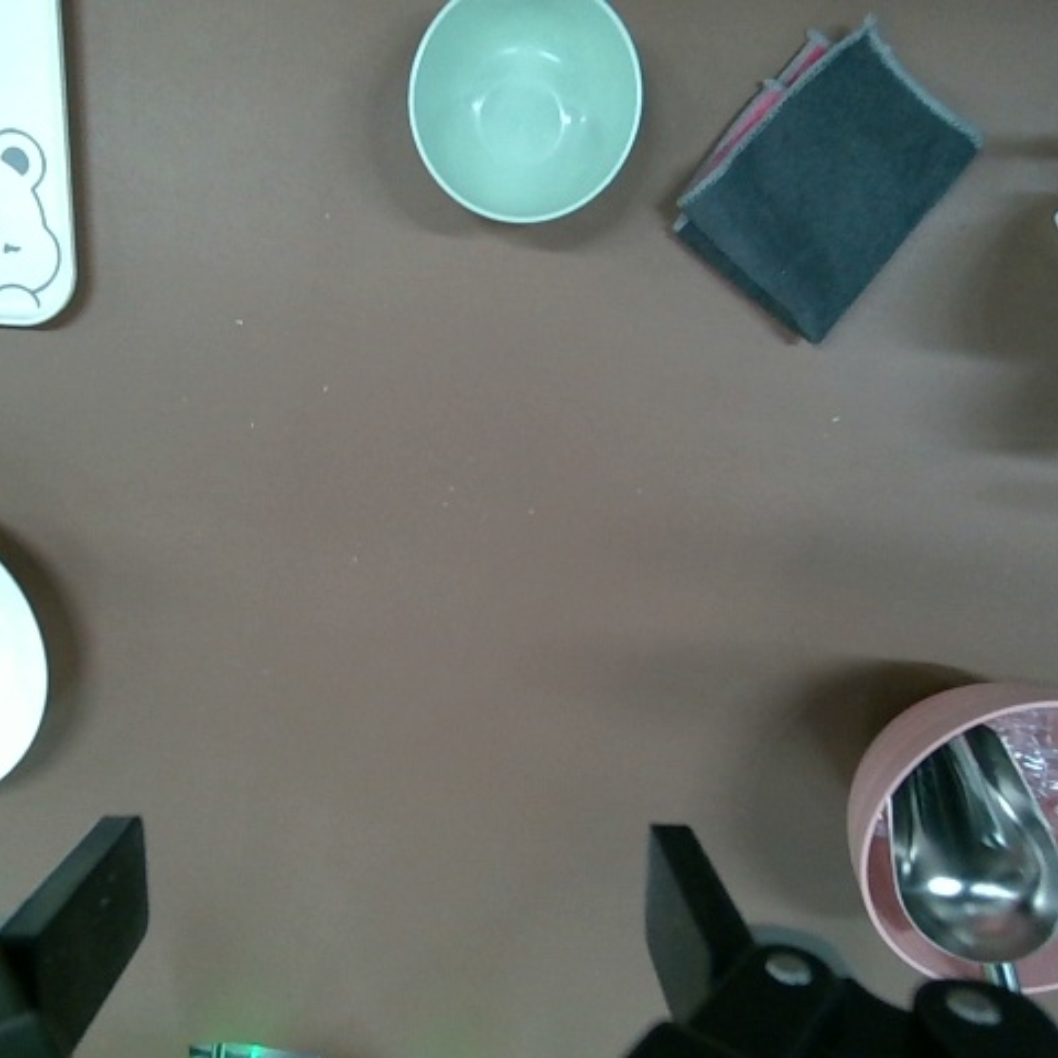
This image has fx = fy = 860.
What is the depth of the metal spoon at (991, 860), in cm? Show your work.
True size ≈ 9.9 cm
Endpoints: (904, 909), (1049, 829)
Apparent size = sqrt((1049 - 904)^2 + (909 - 829)^2) = 166 px
Distance = focal length * true size / apparent size = 860 * 9.9 / 166 = 51.3 cm
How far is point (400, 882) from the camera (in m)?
0.623
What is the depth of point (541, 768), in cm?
59.6
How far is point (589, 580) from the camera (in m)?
0.560
